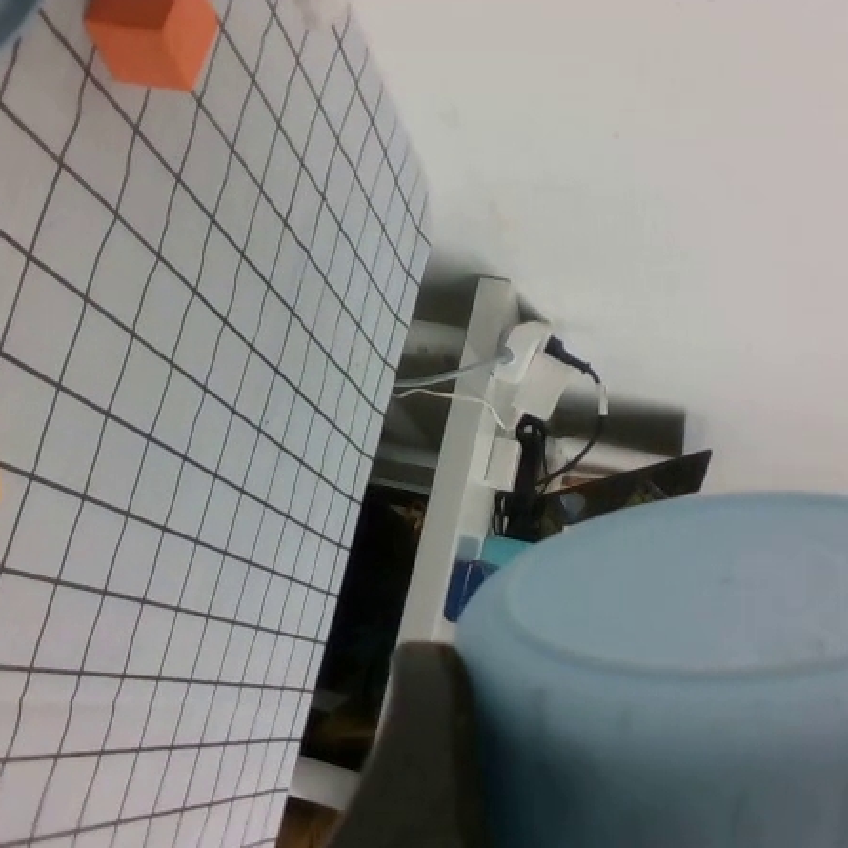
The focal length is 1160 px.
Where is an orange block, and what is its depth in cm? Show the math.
Location: (151, 35)
Endpoints: (89, 36), (213, 39)
Span in the image = √((213 - 89)² + (39 - 36)²) = 124 px
Real span ≈ 5.6 cm
Distance from the camera = focal length × real span / span in the image = 1160 × 5.6 / 124 = 52.4 cm
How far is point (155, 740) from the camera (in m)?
0.663
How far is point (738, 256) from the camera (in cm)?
92.8
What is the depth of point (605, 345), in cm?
118.9
